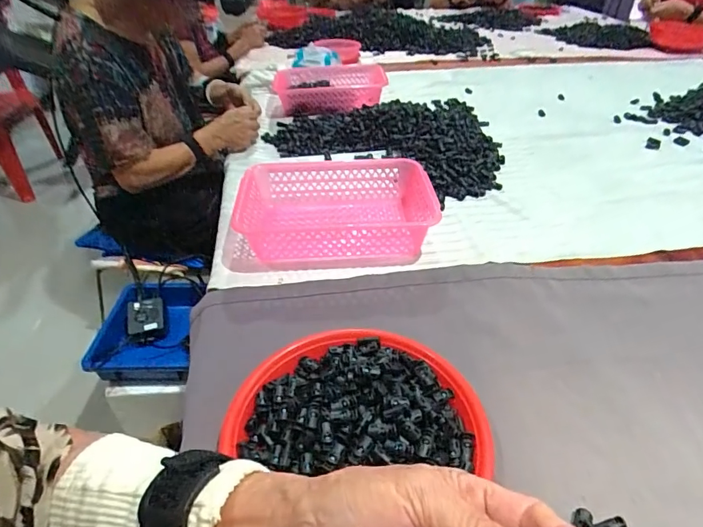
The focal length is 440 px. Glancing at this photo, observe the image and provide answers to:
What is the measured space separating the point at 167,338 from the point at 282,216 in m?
0.40

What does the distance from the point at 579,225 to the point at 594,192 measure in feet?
0.44

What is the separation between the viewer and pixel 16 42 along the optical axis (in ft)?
4.34

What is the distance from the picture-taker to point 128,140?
34.57 inches

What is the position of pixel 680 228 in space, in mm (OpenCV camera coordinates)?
(557, -59, 750)

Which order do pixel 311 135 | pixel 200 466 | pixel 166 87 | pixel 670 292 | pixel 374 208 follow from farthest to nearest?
1. pixel 311 135
2. pixel 166 87
3. pixel 374 208
4. pixel 670 292
5. pixel 200 466

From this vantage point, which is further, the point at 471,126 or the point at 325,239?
the point at 471,126

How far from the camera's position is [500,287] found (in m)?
0.63

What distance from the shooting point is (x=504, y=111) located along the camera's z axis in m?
1.21

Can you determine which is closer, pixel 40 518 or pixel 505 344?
pixel 40 518

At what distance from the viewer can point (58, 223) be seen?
1.90 metres

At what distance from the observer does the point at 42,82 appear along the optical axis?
5.856 feet

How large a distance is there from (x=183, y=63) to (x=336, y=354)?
3.163ft

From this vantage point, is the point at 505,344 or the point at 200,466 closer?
the point at 200,466

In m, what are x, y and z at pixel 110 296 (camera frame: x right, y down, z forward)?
(-0.600, 0.082, 1.103)

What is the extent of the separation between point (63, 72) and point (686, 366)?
1091mm

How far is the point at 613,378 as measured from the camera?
0.51m

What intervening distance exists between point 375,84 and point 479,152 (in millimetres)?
396

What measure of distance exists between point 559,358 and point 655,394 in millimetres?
102

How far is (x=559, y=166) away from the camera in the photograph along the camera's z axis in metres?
0.95

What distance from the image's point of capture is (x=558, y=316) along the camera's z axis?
1.911ft

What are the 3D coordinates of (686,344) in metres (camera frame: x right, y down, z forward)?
(0.413, 0.101, 0.547)

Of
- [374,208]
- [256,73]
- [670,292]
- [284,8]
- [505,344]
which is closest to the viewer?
[505,344]
